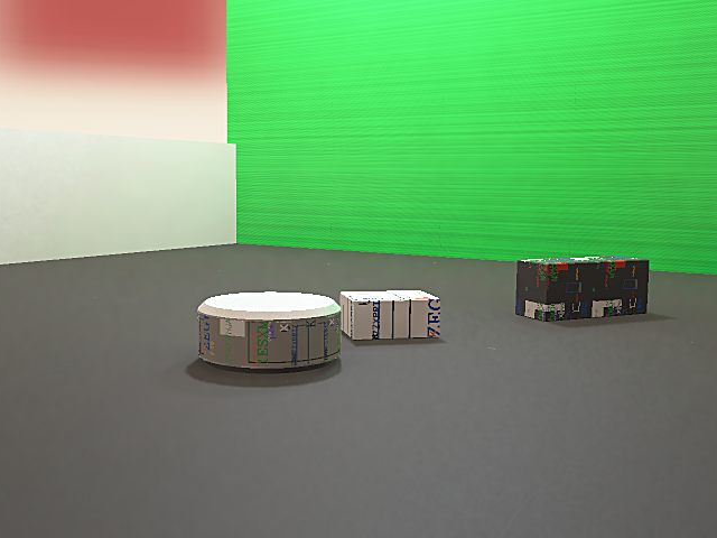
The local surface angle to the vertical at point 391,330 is 0 deg.
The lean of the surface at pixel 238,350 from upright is 0 deg.
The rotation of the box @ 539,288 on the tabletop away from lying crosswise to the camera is 27 deg.
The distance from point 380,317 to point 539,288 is 15 centimeters.
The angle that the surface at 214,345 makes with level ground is 90 deg.
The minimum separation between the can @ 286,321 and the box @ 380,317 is 3 centimeters.
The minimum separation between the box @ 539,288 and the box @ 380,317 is 10 centimeters.
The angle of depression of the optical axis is 6 deg.
